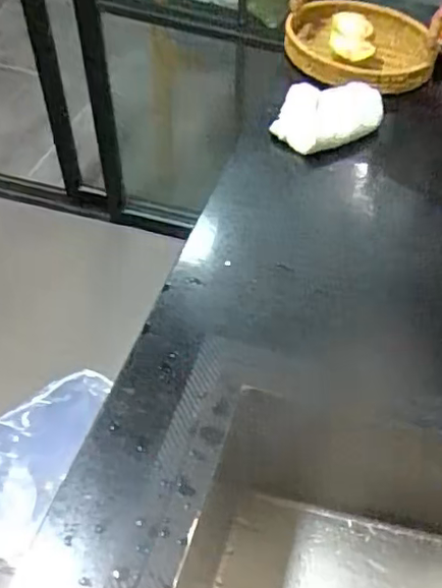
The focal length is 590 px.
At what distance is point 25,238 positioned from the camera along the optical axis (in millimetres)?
1962

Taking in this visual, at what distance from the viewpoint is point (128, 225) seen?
1805 millimetres

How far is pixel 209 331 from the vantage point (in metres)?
0.59

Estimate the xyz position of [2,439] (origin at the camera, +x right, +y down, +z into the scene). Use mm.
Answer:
(-205, 143, 583)

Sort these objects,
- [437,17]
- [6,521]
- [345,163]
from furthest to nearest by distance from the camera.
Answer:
[437,17] > [345,163] > [6,521]

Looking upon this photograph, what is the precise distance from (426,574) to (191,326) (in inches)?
14.11

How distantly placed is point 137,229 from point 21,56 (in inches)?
38.07

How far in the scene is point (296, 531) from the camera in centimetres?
59.8

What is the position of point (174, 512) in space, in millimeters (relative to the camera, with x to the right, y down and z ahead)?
(-36, 169, 444)

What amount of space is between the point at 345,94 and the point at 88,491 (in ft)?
2.00

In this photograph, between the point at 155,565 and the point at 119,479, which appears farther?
the point at 119,479

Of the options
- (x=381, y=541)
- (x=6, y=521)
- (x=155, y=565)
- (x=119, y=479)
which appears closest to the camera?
(x=155, y=565)

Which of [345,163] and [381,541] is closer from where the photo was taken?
[381,541]

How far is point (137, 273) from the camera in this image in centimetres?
191.9

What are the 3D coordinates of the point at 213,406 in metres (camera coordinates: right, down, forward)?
(-0.006, 0.100, 0.517)

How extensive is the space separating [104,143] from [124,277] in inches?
16.19

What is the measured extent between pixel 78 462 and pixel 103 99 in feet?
4.35

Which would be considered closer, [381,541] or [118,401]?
[118,401]

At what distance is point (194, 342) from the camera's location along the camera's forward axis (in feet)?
1.89

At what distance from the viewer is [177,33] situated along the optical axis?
148.6 centimetres

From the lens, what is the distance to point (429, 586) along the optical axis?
0.56m

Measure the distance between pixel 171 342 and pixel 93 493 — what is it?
0.17 meters

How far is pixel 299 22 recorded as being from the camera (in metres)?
1.00
